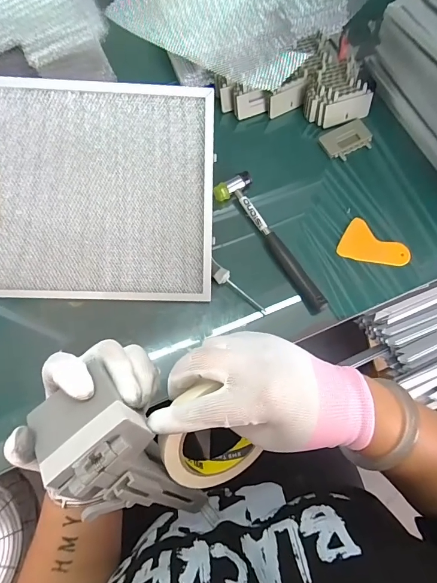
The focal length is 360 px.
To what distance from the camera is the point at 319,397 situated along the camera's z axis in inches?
10.06

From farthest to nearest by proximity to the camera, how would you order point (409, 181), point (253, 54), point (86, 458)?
point (409, 181) > point (253, 54) > point (86, 458)

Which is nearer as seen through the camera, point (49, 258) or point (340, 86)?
point (49, 258)

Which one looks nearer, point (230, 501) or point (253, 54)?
point (230, 501)

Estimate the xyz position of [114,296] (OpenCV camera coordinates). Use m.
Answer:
(-0.149, 0.007, 0.510)

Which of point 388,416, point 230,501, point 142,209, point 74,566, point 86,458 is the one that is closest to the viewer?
point 86,458

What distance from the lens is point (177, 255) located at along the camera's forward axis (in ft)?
1.63

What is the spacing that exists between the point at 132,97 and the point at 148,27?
0.583 feet

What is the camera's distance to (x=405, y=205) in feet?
2.15

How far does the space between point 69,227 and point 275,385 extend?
1.231 feet

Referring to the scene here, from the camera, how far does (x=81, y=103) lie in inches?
17.91

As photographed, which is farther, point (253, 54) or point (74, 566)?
point (253, 54)

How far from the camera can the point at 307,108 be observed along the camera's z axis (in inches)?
23.51

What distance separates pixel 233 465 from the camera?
1.013 feet

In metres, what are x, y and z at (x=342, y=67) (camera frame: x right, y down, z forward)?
(0.202, -0.366, 0.581)

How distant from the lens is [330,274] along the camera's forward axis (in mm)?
1021

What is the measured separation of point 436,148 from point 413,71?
11.9cm

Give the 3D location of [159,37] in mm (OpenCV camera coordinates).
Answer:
(-90, -386, 542)

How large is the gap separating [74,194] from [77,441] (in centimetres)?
35.5

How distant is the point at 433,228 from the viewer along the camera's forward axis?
0.61 m

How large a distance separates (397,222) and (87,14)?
0.61 meters

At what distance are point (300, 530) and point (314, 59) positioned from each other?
65.2cm

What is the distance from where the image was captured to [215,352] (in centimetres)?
25.8
